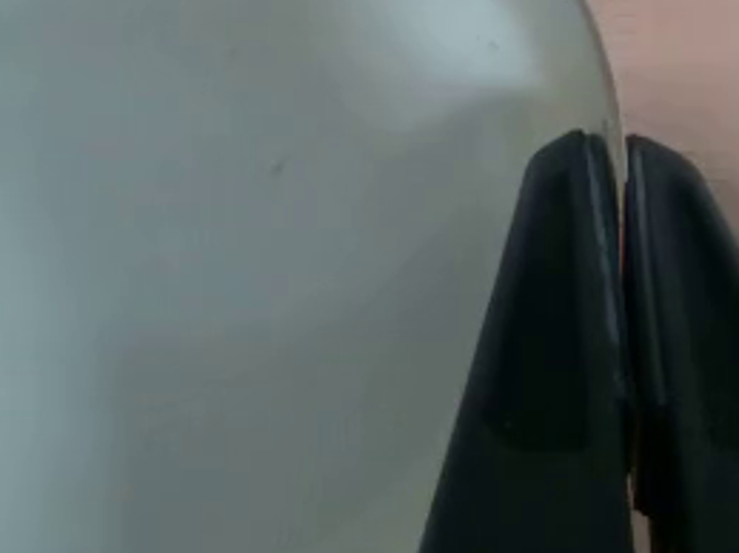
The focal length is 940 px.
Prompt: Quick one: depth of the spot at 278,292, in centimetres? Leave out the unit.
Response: 15.6

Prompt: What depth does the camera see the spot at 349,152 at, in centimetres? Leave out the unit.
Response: 15.6

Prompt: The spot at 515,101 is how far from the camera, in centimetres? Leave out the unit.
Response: 14.4

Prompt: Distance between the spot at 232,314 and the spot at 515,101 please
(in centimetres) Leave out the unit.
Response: 5.6

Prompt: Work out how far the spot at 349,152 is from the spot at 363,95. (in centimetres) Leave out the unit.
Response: 1.0

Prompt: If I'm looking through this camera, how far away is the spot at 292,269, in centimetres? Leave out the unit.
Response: 15.6

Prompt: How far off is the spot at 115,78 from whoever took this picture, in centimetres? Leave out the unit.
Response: 16.7

